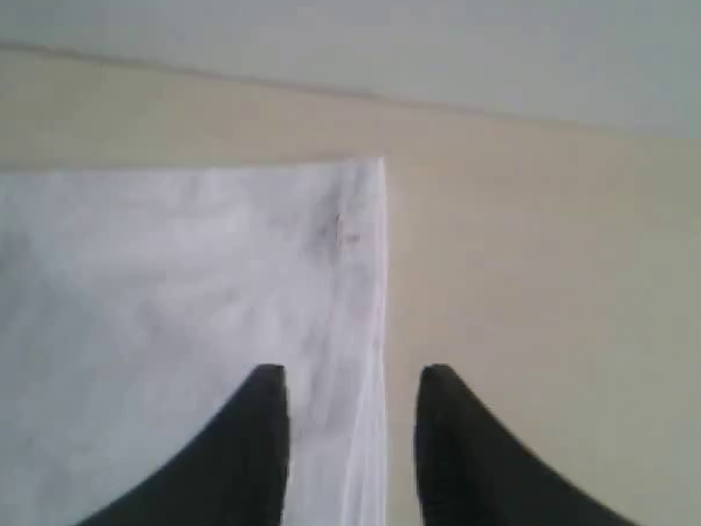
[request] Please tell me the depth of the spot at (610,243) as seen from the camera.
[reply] 0.241 m
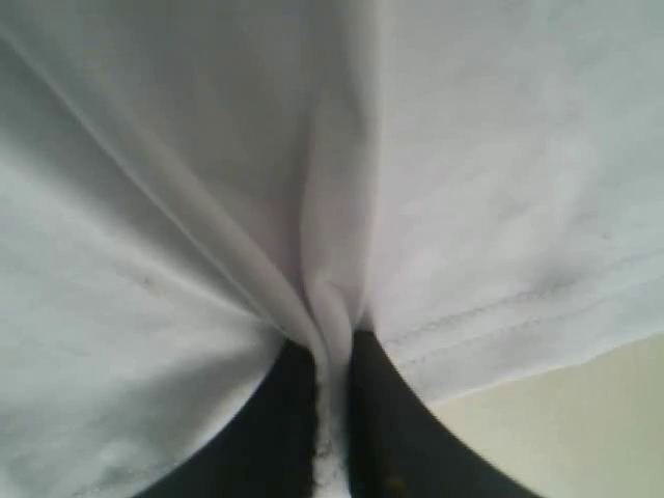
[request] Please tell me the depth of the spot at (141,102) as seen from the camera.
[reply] 0.096 m
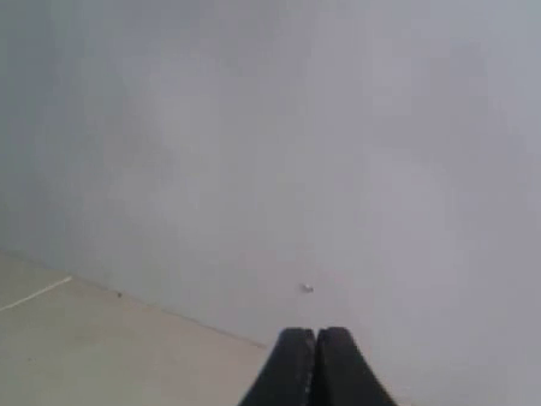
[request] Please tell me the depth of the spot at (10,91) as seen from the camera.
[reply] 0.772 m
